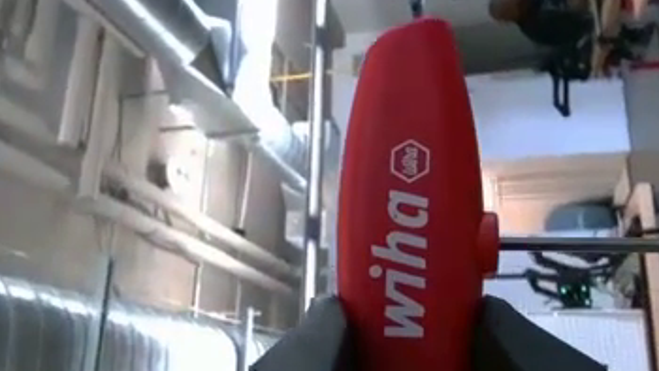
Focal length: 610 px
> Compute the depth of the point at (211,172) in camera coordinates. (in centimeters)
~423.5 centimeters
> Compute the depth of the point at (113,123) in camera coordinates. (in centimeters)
~332.7 centimeters
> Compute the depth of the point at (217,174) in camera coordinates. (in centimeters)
~431.0 centimeters
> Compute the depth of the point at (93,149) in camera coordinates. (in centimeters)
~300.8 centimeters
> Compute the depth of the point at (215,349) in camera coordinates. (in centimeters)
~343.3 centimeters
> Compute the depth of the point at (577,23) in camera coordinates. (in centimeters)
~324.4 centimeters
